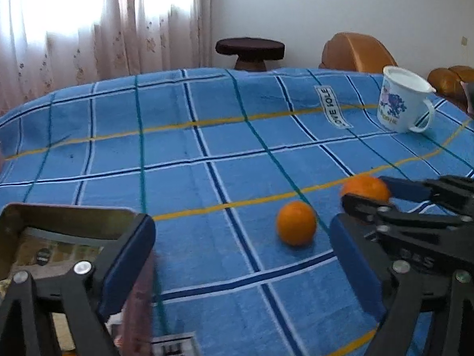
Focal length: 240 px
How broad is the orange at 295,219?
The orange at 295,219: about 0.032 m.
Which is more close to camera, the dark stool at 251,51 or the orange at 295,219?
The orange is closer to the camera.
